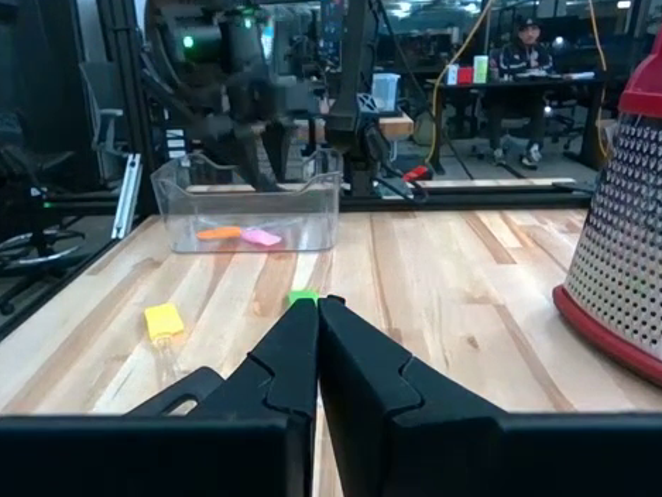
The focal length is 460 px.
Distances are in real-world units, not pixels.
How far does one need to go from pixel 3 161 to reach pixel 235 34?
52.4 centimetres

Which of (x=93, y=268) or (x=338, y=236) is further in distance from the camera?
(x=338, y=236)

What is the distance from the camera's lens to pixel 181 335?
1.417 ft

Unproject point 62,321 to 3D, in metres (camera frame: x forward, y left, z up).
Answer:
(0.455, 0.281, -0.077)

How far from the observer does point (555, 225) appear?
2.268 ft

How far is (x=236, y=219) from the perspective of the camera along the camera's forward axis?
1.951 feet

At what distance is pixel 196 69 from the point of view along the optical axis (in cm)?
51.5

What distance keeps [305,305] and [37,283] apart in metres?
2.73

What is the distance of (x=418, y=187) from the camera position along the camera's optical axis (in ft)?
2.64

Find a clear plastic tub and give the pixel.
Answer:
(246, 211)

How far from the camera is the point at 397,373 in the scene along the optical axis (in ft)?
0.23

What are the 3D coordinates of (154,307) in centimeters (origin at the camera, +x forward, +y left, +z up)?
(48.3, 19.2, -6.4)

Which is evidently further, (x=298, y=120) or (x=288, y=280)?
(x=298, y=120)

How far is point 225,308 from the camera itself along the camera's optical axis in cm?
48.0

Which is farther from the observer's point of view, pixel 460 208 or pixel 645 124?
pixel 460 208

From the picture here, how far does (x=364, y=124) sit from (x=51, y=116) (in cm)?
313.2

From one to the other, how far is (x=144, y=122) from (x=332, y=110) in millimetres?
304

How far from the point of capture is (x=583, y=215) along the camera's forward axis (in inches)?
28.56
